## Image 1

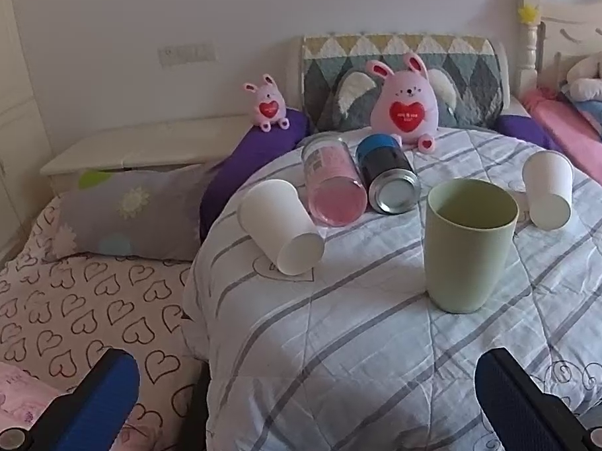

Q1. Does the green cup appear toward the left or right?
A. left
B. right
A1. B.

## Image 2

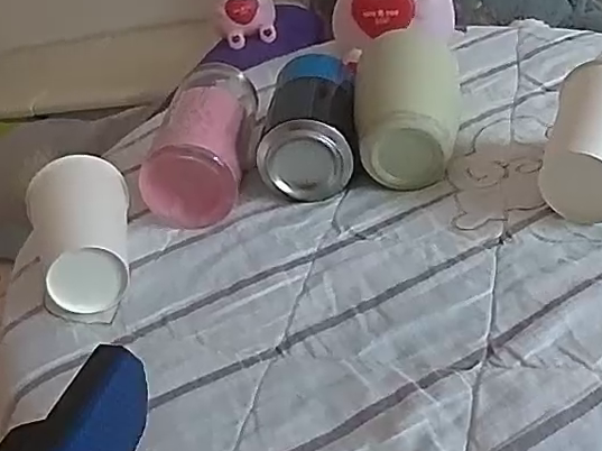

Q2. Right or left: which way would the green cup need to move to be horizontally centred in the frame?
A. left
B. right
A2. A.

